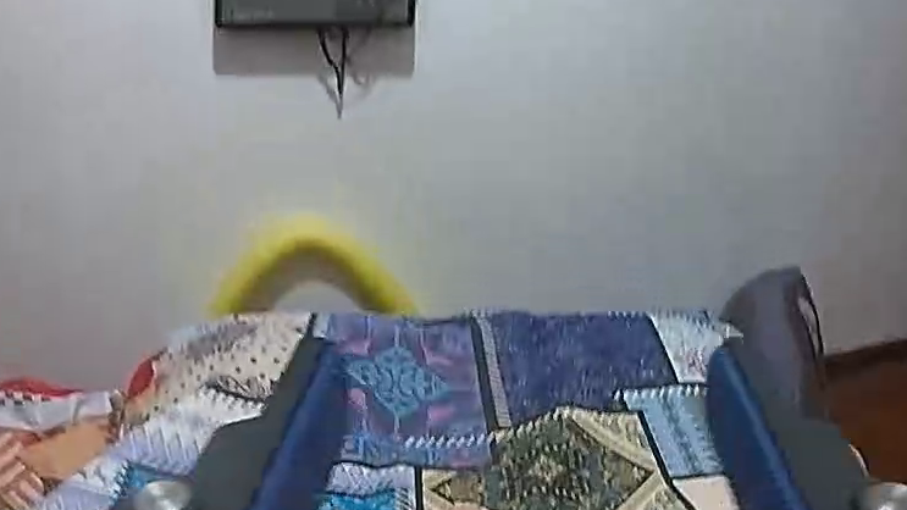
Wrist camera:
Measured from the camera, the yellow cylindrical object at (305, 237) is 150.4 cm away.
